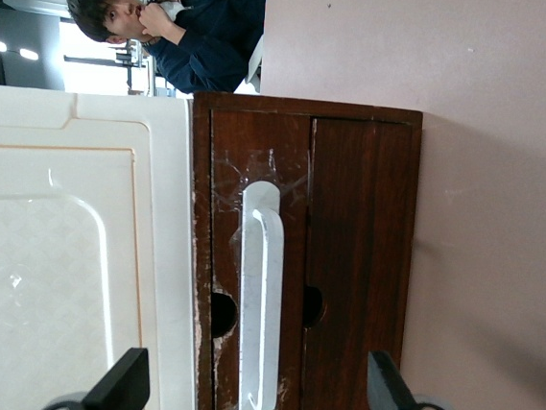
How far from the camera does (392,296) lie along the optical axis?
1.174ft

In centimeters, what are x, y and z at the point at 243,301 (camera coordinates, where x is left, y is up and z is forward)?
(2.4, -7.8, 30.1)

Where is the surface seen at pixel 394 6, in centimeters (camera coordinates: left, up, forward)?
(-12.0, 19.5, 36.7)

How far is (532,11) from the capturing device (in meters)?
0.243

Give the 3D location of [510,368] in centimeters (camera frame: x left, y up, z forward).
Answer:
(-17.5, -12.0, 26.4)

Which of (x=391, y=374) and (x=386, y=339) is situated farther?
(x=386, y=339)

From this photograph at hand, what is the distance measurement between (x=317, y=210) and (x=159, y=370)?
0.600ft

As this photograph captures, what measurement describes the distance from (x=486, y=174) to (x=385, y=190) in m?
0.083

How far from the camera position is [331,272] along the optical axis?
32.9 cm

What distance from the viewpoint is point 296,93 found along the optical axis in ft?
1.934

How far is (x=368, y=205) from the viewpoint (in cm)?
32.9

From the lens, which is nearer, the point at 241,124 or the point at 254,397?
the point at 241,124

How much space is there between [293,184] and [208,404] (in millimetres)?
199

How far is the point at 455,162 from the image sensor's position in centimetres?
30.5

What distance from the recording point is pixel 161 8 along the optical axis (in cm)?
123.7

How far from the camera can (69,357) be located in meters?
0.276

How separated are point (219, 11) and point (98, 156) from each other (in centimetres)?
115.3

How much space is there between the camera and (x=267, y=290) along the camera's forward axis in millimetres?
272

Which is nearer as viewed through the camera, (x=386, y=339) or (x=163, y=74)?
(x=386, y=339)

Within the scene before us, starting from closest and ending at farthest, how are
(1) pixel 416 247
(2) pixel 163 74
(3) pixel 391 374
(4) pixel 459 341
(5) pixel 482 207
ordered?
(3) pixel 391 374
(5) pixel 482 207
(4) pixel 459 341
(1) pixel 416 247
(2) pixel 163 74

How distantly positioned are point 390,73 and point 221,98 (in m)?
0.197

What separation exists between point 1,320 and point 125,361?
18.5 centimetres

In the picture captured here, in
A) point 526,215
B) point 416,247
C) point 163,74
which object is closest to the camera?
point 526,215
